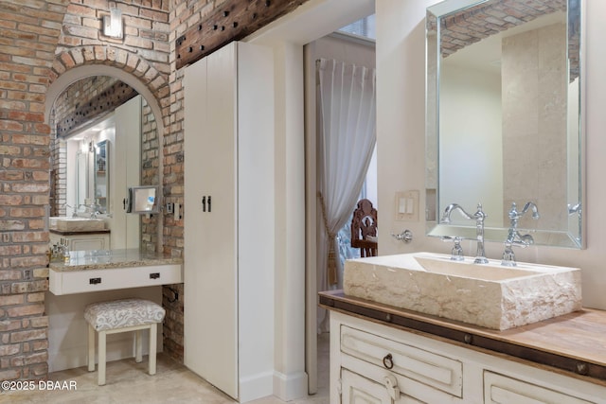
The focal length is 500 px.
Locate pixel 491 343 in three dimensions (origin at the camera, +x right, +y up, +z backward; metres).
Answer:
(0.47, -0.35, -1.23)

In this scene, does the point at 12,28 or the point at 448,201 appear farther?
the point at 12,28

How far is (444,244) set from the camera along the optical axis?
1.95m

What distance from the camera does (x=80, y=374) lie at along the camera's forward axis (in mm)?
3404

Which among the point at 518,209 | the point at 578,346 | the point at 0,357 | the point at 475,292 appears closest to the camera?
the point at 578,346

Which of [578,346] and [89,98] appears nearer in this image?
[578,346]

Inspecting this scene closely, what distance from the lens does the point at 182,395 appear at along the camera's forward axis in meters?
3.02

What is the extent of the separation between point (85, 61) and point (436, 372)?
320 cm

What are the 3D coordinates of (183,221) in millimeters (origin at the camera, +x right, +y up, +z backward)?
(-862, -143, -3570)

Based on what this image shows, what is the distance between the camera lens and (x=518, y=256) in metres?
1.69

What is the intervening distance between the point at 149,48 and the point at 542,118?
3022mm

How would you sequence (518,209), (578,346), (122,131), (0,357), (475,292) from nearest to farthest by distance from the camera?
(578,346) → (475,292) → (518,209) → (0,357) → (122,131)

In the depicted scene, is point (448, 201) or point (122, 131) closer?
point (448, 201)

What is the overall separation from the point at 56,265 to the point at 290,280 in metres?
1.50

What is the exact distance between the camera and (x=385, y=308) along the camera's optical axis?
1550mm

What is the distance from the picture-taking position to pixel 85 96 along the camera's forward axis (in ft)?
11.8

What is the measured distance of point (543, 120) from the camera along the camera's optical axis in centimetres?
165

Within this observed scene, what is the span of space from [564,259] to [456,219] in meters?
0.43

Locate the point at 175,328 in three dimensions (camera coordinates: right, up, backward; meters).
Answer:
(-0.95, -0.95, -3.71)

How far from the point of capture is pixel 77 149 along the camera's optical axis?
3586 millimetres

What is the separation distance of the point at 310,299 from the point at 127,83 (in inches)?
84.9

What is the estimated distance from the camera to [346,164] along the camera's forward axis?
4262 mm

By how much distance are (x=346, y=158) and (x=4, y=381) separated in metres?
2.92
